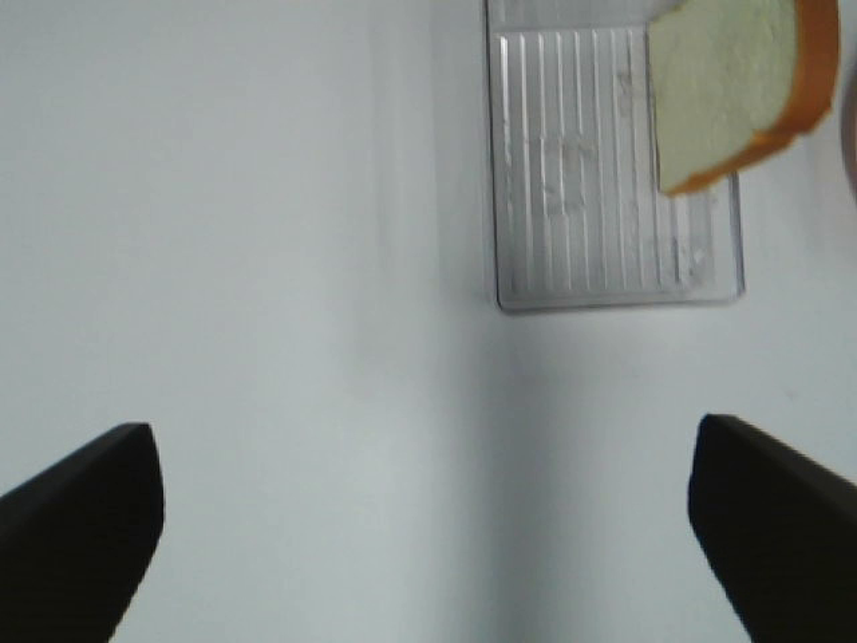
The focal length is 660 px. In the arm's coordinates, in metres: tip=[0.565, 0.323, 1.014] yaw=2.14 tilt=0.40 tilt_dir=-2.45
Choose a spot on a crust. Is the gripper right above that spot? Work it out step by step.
Crust: at (810, 99)
Where the gripper would land: (437, 359)
Offset right in the image ≈ 0.153 m
Offset up in the image ≈ 0.120 m
Image right, in the arm's axes = (cos(yaw), sin(yaw)) = (cos(2.14), sin(2.14)) = (-0.539, 0.842)
Image up, in the arm's axes = (-sin(yaw), cos(yaw)) = (-0.842, -0.539)
Move = offset right × image right + offset up × image up = 0.153 × (-0.539, 0.842) + 0.120 × (-0.842, -0.539) = (-0.184, 0.064) m
Target = tip + move = (0.565, 0.323) + (-0.184, 0.064) = (0.381, 0.387) m
Length of the move = √((-0.184)² + 0.064²) = 0.195 m
Lined up (within 0.02 m)? 0.195 ≥ 0.02, so no
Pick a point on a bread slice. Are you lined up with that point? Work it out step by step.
Bread slice: at (745, 70)
Where the gripper would land: (437, 359)
Offset right in the image ≈ 0.136 m
Offset up in the image ≈ 0.140 m
Image right, in the arm's axes = (cos(yaw), sin(yaw)) = (cos(2.14), sin(2.14)) = (-0.539, 0.842)
Image up, in the arm's axes = (-sin(yaw), cos(yaw)) = (-0.842, -0.539)
Move = offset right × image right + offset up × image up = 0.136 × (-0.539, 0.842) + 0.140 × (-0.842, -0.539) = (-0.191, 0.039) m
Target = tip + move = (0.565, 0.323) + (-0.191, 0.039) = (0.374, 0.362) m
Length of the move = √((-0.191)² + 0.039²) = 0.195 m
Lined up (within 0.02 m)? 0.195 ≥ 0.02, so no
